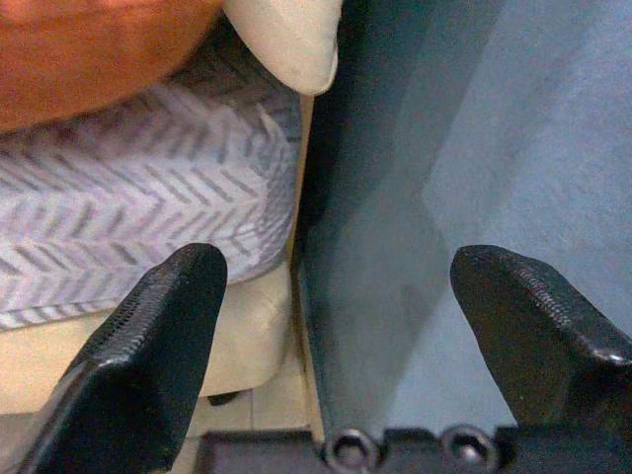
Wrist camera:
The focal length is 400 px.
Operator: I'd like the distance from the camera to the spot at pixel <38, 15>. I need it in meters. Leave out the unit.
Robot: 0.182
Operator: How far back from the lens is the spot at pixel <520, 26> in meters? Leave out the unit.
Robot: 0.173
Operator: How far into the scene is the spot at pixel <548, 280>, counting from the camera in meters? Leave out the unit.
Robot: 0.073
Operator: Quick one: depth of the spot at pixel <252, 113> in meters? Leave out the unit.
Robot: 0.274
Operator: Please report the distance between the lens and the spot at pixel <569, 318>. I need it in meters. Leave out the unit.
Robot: 0.065
